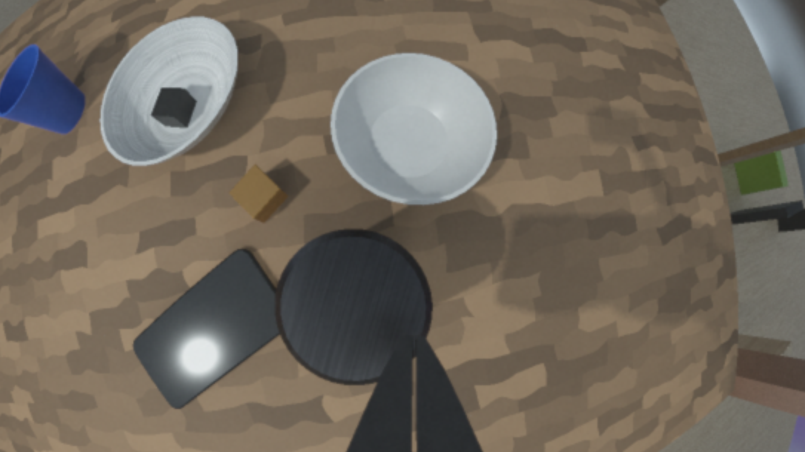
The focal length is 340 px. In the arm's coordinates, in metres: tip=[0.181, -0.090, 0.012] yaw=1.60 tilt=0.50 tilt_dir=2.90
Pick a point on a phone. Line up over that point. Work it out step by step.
Phone: at (209, 329)
Spot straight below the gripper: (405, 327)
Error right in the image ≈ -0.144 m
Error up in the image ≈ -0.025 m
Image right, in the arm's axes = (cos(yaw), sin(yaw)) = (cos(1.60), sin(1.60)) = (-0.029, 1.000)
Image up, in the arm's axes = (-sin(yaw), cos(yaw)) = (-1.000, -0.029)
Move = error right × image right + error up × image up = -0.144 × (-0.029, 1.000) + (-0.025) × (-1.000, -0.029) = (0.029, -0.143) m
New position = tip + move = (0.181, -0.090) + (0.029, -0.143) = (0.210, -0.233) m
Length of the move = √(0.029² + (-0.143)²) = 0.146 m
Lined up to begin with (within 0.02 m)? 0.146 ≥ 0.02, so no
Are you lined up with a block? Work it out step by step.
Block: at (258, 194)
Spot straight below the gripper: (405, 327)
Error right in the image ≈ -0.095 m
Error up in the image ≈ 0.076 m
Image right, in the arm's axes = (cos(yaw), sin(yaw)) = (cos(1.60), sin(1.60)) = (-0.029, 1.000)
Image up, in the arm's axes = (-sin(yaw), cos(yaw)) = (-1.000, -0.029)
Move = error right × image right + error up × image up = -0.095 × (-0.029, 1.000) + 0.076 × (-1.000, -0.029) = (-0.073, -0.097) m
New position = tip + move = (0.181, -0.090) + (-0.073, -0.097) = (0.108, -0.187) m
Length of the move = √((-0.073)² + (-0.097)²) = 0.121 m
Lined up (within 0.02 m)? 0.121 ≥ 0.02, so no
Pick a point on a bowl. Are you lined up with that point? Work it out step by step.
Bowl: at (414, 129)
Spot straight below the gripper: (405, 327)
Error right in the image ≈ 0.019 m
Error up in the image ≈ 0.138 m
Image right, in the arm's axes = (cos(yaw), sin(yaw)) = (cos(1.60), sin(1.60)) = (-0.029, 1.000)
Image up, in the arm's axes = (-sin(yaw), cos(yaw)) = (-1.000, -0.029)
Move = error right × image right + error up × image up = 0.019 × (-0.029, 1.000) + 0.138 × (-1.000, -0.029) = (-0.139, 0.015) m
New position = tip + move = (0.181, -0.090) + (-0.139, 0.015) = (0.042, -0.075) m
Length of the move = √((-0.139)² + 0.015²) = 0.140 m
Lined up (within 0.02 m)? 0.140 ≥ 0.02, so no
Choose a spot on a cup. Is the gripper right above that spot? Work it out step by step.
Cup: at (67, 105)
Spot straight below the gripper: (405, 327)
Error right in the image ≈ -0.337 m
Error up in the image ≈ 0.178 m
Image right, in the arm's axes = (cos(yaw), sin(yaw)) = (cos(1.60), sin(1.60)) = (-0.029, 1.000)
Image up, in the arm's axes = (-sin(yaw), cos(yaw)) = (-1.000, -0.029)
Move = error right × image right + error up × image up = -0.337 × (-0.029, 1.000) + 0.178 × (-1.000, -0.029) = (-0.168, -0.342) m
New position = tip + move = (0.181, -0.090) + (-0.168, -0.342) = (0.013, -0.432) m
Length of the move = √((-0.168)² + (-0.342)²) = 0.381 m
Lined up (within 0.02 m)? 0.381 ≥ 0.02, so no
